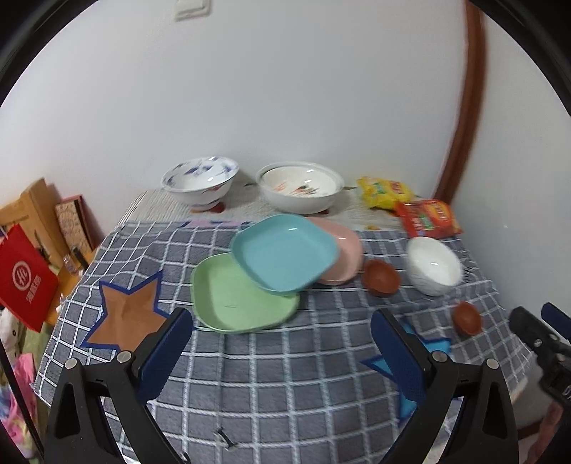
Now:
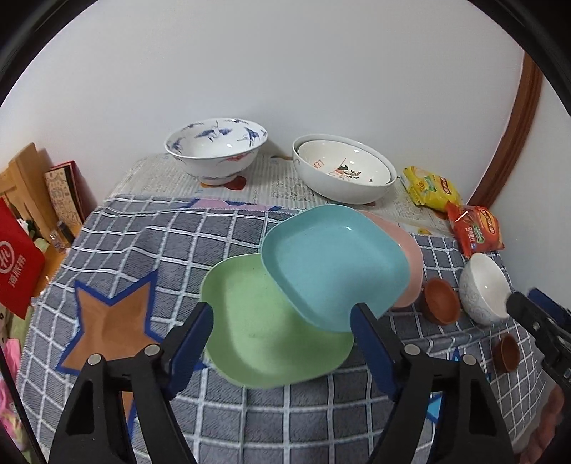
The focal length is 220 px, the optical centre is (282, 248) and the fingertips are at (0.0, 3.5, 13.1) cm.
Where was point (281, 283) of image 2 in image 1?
[247, 271]
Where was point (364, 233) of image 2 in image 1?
[306, 231]
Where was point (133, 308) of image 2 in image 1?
[145, 296]
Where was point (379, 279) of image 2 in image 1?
[316, 261]
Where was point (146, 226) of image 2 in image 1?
[152, 241]
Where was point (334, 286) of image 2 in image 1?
[283, 268]
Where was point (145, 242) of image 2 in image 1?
[152, 252]
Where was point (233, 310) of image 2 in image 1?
[215, 291]
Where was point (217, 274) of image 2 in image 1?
[202, 270]
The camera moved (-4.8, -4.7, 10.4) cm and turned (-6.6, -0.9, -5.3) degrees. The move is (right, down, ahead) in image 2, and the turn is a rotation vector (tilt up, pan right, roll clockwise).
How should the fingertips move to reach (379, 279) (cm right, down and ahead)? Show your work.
Match in image 1: (316, 261)
Lens distortion: too large to triangulate
Depth ~ 21.6 cm
Right of the camera ~ 10.4 cm
Down from the camera ~ 3.3 cm
Offset = (right, down, depth) - fingertips = (10.4, 3.3, 21.6) - (0.0, 3.5, 13.1) = (10.4, -0.2, 8.5) cm
Would the fingertips close on that exact spot? no
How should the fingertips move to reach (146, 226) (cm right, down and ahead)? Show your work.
Match in image 1: (152, 241)
Lens distortion: large, but it mostly cancels out here
With the camera's turn undone = (152, 241) rotated by (6.6, 0.9, 5.3) degrees = (157, 204)
Parallax in y = 204 - 226 = -22 px
Pixels from centre = 204 - 248 = -44 px
Depth = (focal length * move down - pixels from centre * move ahead) / parallax = (220 * (-4.7) - (-44) * 10.4) / (-22) = (-1034 - (-457.6)) / (-22) = -576.4 / (-22) = 26.2 cm
Right of the camera ~ -18.7 cm
Down from the camera ~ -3.0 cm
Offset = (right, down, depth) - fingertips = (-18.7, -3.0, 26.2) - (0.0, 3.5, 13.1) = (-18.7, -6.5, 13.1) cm
Would the fingertips close on that exact spot? no
